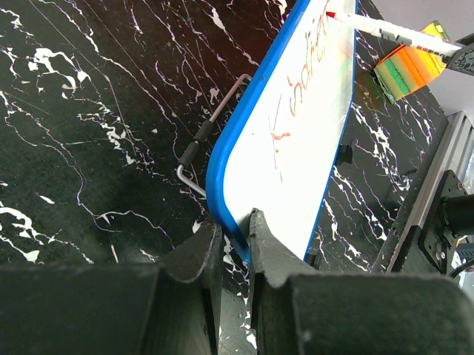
[request] Where should a robot be, right or left of the marker at (381,29), to pull it away from the side edge of the picture it's nearest?
[reply] Left
[request] Taking the gripper as zero, is the marker at (381,29)'s sideways error toward the camera's left or right?
[reply] Right
